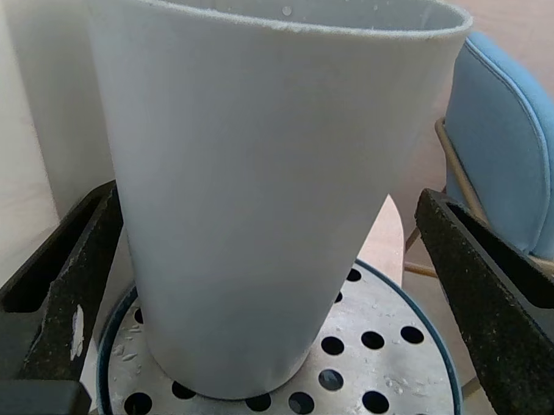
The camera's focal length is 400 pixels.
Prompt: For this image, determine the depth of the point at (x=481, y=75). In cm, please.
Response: ~73.5 centimeters.

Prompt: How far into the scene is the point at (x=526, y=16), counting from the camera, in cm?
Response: ~93.3 centimeters.

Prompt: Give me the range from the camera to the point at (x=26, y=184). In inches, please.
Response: ~3.9 inches.

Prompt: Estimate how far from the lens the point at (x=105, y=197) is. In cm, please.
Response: ~11.1 centimeters.

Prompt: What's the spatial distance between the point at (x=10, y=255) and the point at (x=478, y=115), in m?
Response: ~0.824 meters.

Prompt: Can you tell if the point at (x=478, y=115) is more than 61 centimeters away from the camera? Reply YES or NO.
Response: YES.

